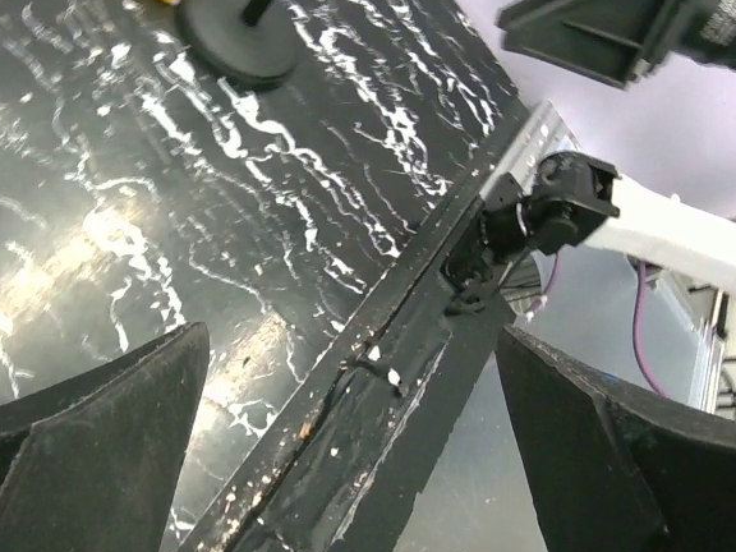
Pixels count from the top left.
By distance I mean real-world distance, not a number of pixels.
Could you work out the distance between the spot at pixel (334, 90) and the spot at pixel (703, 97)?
19.5 inches
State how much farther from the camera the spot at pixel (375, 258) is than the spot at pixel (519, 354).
14.0 inches
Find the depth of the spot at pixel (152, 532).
4.3 inches
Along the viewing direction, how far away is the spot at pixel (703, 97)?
25.7 inches
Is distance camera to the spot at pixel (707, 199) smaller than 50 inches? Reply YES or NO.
YES
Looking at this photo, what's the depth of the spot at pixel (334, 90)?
20.1 inches
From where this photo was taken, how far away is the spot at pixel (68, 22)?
14.5 inches
